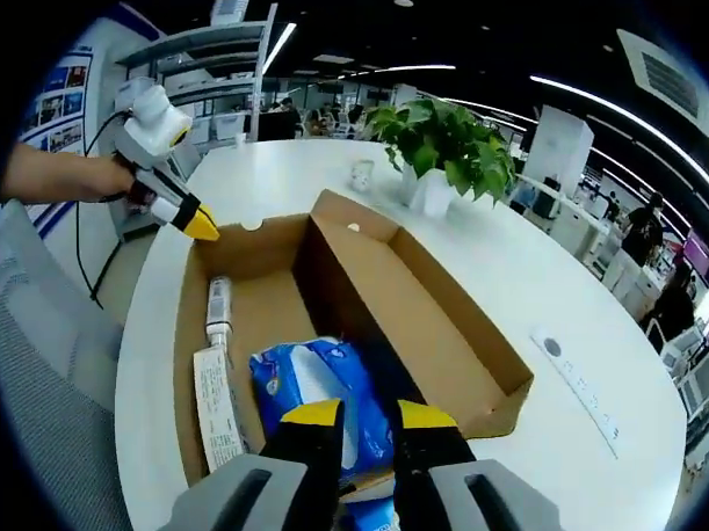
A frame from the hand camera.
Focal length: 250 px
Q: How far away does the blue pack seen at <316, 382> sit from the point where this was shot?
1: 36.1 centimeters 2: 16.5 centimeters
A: 2: 16.5 centimeters
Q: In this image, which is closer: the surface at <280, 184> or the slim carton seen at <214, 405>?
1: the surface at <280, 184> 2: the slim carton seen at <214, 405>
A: 2: the slim carton seen at <214, 405>
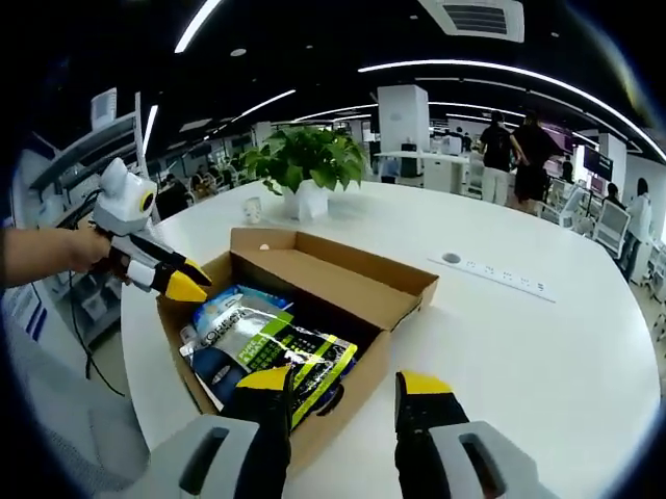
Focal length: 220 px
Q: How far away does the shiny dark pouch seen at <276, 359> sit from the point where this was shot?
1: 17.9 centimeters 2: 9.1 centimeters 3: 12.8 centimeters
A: 1: 17.9 centimeters
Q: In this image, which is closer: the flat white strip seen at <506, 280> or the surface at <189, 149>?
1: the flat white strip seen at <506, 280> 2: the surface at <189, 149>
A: 1: the flat white strip seen at <506, 280>
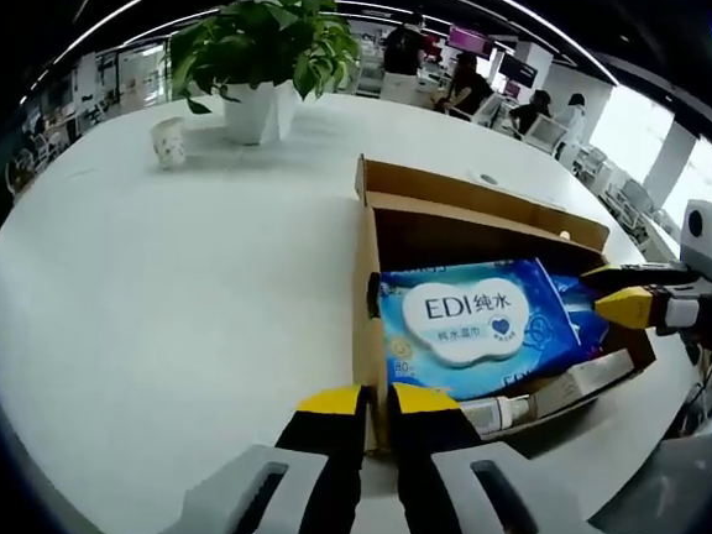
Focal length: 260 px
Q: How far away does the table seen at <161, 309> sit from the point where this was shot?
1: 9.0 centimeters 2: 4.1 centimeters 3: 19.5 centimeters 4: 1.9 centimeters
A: 3: 19.5 centimeters
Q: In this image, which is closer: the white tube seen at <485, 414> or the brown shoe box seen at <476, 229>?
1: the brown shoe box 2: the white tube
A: 2: the white tube
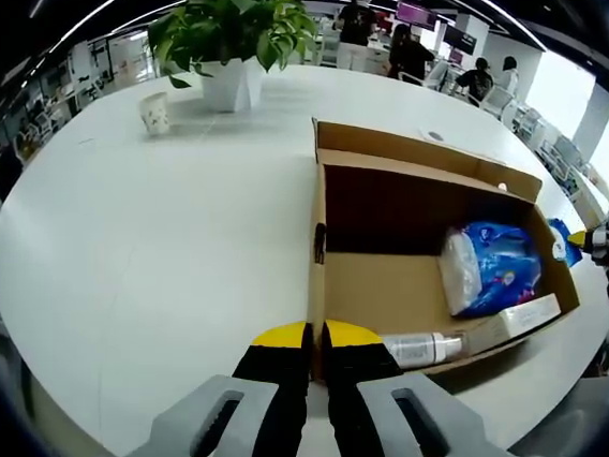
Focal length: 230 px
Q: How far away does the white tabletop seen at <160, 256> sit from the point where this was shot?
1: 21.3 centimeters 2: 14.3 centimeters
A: 1: 21.3 centimeters
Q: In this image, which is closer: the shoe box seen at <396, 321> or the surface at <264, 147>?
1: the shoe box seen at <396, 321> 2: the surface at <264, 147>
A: 1: the shoe box seen at <396, 321>
